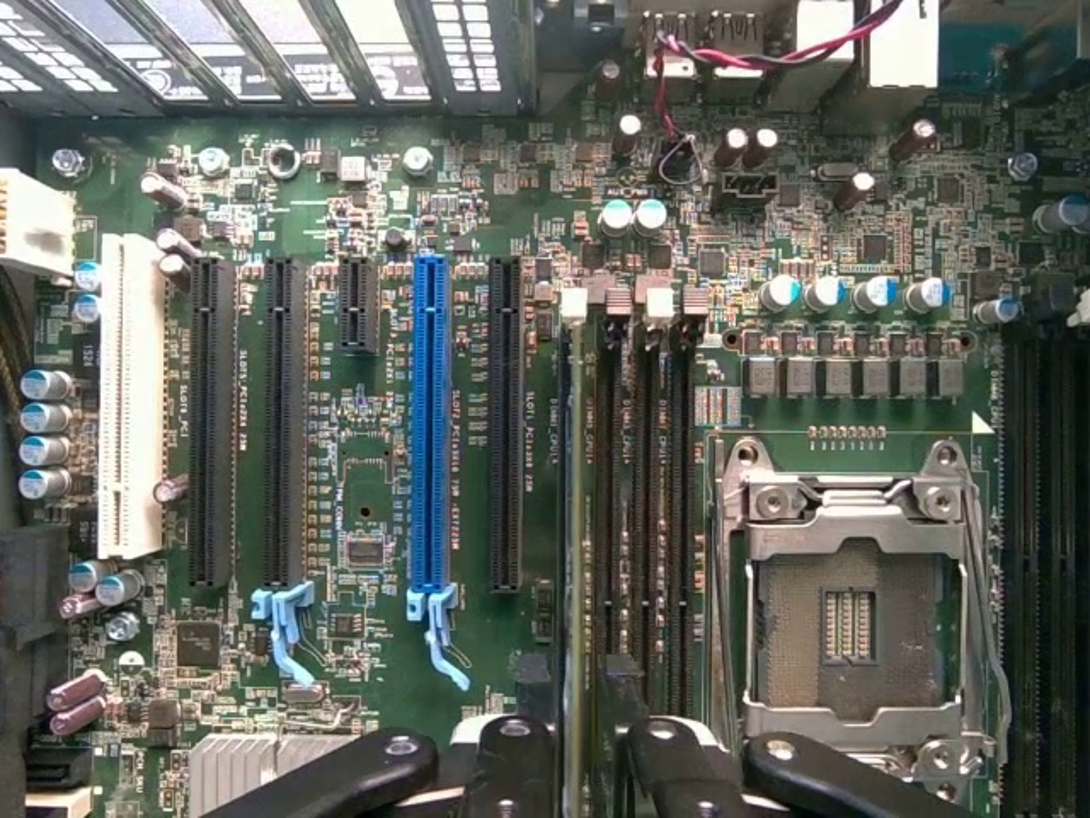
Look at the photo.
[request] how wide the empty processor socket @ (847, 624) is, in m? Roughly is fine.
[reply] 0.05 m.
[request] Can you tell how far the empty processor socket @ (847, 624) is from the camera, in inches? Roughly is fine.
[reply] 7 in.
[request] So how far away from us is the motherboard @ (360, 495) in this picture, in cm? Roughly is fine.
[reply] 19 cm.
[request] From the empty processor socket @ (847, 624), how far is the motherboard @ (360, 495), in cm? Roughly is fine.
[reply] 14 cm.
